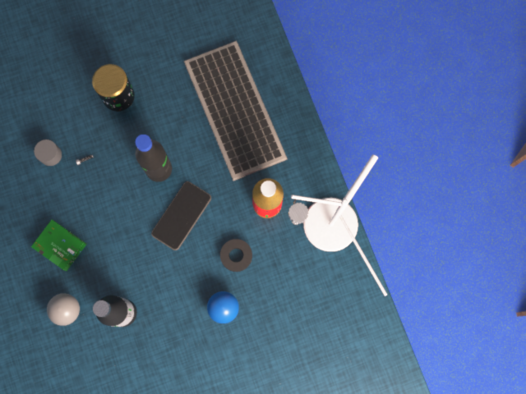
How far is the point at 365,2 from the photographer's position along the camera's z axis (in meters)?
2.73

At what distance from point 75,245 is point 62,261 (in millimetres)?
44

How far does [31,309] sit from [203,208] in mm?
428

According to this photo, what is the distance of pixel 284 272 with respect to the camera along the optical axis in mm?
1614

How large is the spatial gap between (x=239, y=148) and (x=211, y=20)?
0.32 metres

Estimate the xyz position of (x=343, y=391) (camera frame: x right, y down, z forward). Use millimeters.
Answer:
(171, 412, 1568)

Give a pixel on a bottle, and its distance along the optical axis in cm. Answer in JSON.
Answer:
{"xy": [115, 311], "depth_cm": 142.2}

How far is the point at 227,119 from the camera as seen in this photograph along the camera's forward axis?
5.447 feet

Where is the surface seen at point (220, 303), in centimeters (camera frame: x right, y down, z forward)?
(-8.8, 22.1, 153.4)

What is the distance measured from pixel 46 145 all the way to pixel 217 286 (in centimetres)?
48.6

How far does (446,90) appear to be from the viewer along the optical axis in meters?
2.67

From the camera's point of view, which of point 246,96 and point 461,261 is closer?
point 246,96

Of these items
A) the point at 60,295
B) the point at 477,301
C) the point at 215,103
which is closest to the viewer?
the point at 60,295

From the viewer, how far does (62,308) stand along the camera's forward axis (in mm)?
1530

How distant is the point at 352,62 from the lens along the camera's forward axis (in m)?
2.69

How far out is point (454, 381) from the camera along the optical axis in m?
2.48

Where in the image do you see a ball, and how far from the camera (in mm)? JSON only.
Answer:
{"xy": [223, 307], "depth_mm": 1532}

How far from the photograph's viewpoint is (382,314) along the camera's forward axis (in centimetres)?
159.9

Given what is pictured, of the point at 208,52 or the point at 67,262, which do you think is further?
the point at 208,52
